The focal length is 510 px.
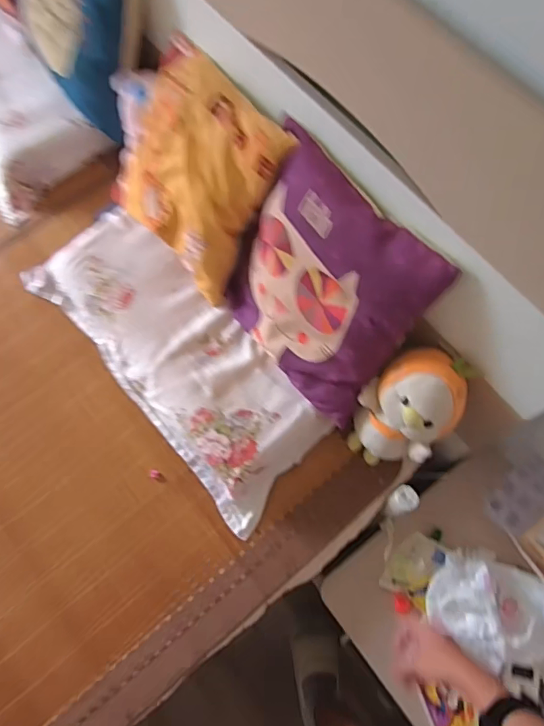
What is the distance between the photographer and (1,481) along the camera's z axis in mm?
915

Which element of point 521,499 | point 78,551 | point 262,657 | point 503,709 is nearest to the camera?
point 503,709

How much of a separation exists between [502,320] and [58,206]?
944 mm

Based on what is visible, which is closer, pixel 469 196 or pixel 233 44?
pixel 469 196

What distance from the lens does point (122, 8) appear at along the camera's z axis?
88.3 centimetres

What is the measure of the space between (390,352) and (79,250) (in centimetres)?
63.0

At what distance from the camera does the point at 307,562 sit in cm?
85.6

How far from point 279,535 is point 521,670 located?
1.445 feet

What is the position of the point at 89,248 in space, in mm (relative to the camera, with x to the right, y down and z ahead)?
(-351, -222, 979)

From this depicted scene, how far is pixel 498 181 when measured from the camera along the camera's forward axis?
0.60 meters

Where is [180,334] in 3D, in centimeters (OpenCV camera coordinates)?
(-16.6, -5.2, 91.9)

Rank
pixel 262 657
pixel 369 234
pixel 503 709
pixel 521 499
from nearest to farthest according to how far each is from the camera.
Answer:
pixel 503 709 < pixel 369 234 < pixel 521 499 < pixel 262 657

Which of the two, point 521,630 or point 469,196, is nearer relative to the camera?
point 469,196

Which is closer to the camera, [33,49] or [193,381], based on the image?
[193,381]

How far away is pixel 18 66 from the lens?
1.12 meters

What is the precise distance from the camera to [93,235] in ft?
3.23

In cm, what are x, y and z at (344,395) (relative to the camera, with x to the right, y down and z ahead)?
(11.6, 5.2, 81.4)

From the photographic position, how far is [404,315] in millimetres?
694

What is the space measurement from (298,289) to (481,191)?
0.29 meters

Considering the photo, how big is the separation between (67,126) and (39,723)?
1.12m

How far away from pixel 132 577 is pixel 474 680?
0.55 meters

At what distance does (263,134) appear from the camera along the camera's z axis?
75.5 centimetres

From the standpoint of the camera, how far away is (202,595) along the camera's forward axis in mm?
837
